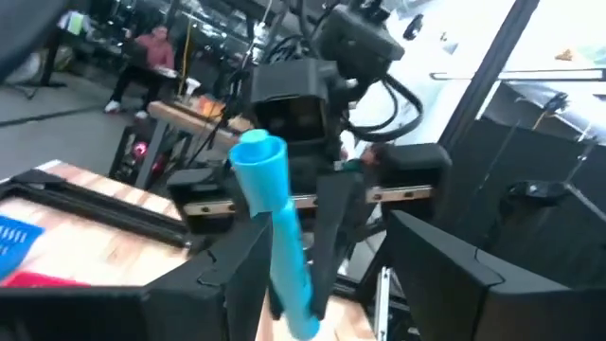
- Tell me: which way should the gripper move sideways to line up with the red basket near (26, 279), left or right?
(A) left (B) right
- A
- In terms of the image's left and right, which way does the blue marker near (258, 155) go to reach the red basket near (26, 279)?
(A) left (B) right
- A
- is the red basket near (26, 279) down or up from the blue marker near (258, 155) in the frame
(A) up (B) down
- B
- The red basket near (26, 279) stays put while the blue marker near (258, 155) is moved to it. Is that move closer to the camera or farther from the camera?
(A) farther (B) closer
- A
